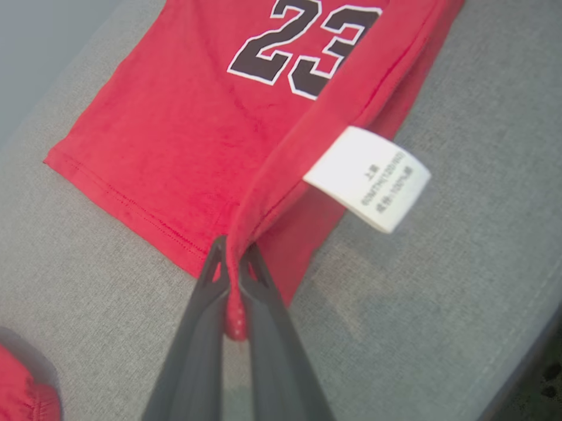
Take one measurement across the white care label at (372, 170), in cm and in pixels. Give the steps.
Physical size ~ 2.5 cm
Edge pixels: (347, 208), (392, 142)
Size in pixels = sqrt((392 - 347)**2 + (208 - 142)**2) = 80 px
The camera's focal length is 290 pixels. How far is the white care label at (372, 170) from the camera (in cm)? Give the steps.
Distance = focal length * physical size / size in pixels = 290 * 2.5 / 80 = 9.1 cm
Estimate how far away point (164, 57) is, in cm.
24.1
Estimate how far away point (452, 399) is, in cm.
13.4
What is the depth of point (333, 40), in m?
0.189
